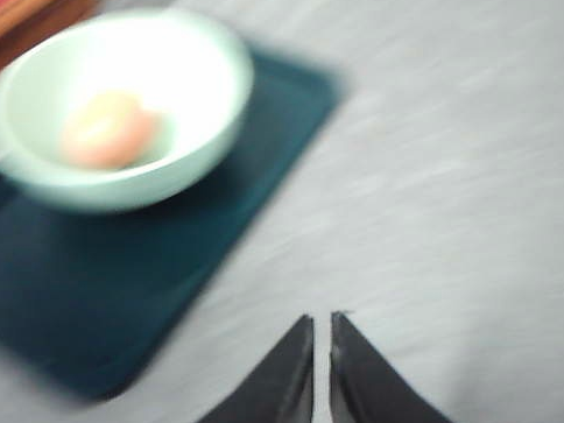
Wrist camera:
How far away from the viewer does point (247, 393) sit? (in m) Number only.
0.088

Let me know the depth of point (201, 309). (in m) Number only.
0.288

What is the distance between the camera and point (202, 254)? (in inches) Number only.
12.0

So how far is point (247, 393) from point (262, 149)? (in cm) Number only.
27.6

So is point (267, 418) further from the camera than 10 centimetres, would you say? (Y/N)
N

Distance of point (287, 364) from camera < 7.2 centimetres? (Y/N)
N

